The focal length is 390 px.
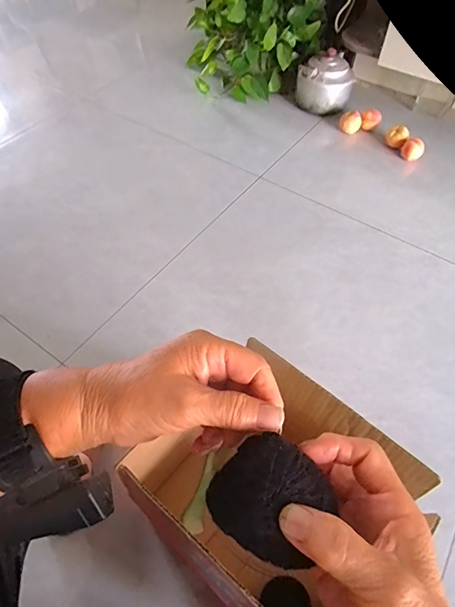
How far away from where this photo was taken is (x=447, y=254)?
1073mm

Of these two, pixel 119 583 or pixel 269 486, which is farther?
pixel 119 583

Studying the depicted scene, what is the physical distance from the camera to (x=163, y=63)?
1.630 m

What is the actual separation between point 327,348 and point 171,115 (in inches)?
43.75

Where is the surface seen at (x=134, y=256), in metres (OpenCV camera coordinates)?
(-0.245, -0.124, 1.028)

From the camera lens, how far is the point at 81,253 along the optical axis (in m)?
1.035

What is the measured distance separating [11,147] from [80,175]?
0.304 metres

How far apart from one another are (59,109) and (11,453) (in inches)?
61.76

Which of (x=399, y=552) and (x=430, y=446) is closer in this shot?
(x=399, y=552)

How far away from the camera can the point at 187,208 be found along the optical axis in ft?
3.784

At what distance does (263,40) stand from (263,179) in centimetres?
53.9

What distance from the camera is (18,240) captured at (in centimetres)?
105.8

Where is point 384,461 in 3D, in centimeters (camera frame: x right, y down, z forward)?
(9.5, 9.6, 23.7)

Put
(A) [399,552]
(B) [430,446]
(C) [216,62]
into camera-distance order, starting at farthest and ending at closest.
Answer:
1. (C) [216,62]
2. (B) [430,446]
3. (A) [399,552]

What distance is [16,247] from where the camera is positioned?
3.420ft

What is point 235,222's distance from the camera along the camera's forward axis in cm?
111.1

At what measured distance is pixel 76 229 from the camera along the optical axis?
1092 millimetres

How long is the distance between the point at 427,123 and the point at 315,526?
65.66 inches

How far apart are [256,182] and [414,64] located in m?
0.620

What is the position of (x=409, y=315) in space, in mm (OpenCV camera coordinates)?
(429, 29, 920)

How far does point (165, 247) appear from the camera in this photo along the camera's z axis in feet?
3.445

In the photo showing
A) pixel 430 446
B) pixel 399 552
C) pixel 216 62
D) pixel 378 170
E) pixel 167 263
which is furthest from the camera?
pixel 216 62

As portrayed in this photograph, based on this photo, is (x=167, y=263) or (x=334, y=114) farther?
(x=334, y=114)
